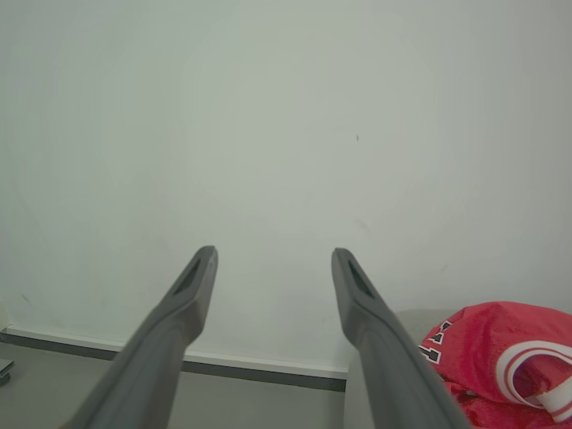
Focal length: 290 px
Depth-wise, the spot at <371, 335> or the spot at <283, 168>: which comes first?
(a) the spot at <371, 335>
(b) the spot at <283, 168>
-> (a)
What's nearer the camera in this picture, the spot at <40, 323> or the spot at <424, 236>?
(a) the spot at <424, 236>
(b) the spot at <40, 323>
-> (a)
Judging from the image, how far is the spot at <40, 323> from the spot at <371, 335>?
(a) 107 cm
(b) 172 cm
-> (a)
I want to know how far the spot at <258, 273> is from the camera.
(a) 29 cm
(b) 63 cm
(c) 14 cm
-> (b)
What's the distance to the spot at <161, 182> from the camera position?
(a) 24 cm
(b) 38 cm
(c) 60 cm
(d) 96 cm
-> (c)
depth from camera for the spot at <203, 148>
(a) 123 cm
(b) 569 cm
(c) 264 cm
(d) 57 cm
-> (d)
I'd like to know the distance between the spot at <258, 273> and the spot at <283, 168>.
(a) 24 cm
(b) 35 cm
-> (a)
